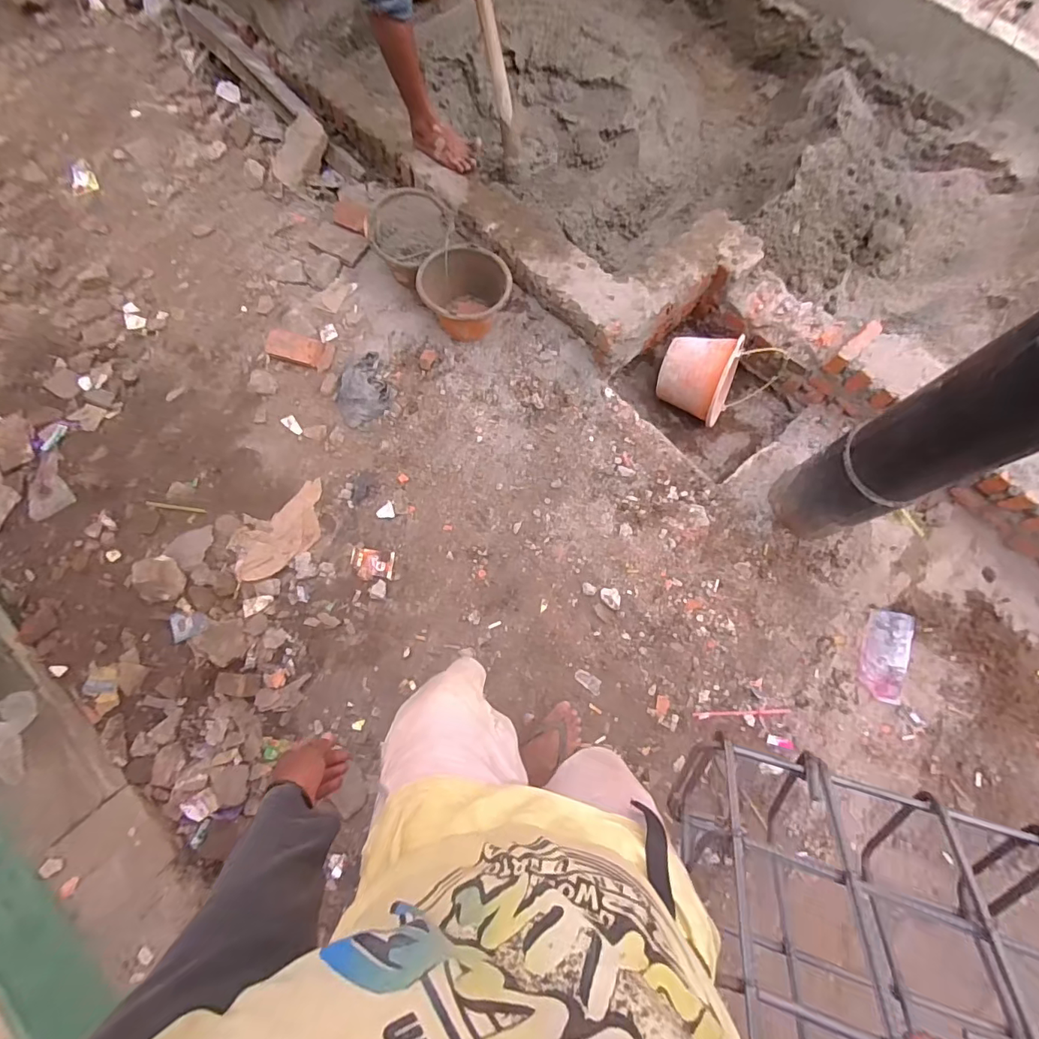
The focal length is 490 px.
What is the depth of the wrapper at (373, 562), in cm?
139.8
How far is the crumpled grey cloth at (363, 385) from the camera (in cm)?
149.2
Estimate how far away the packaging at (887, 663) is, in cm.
131.7
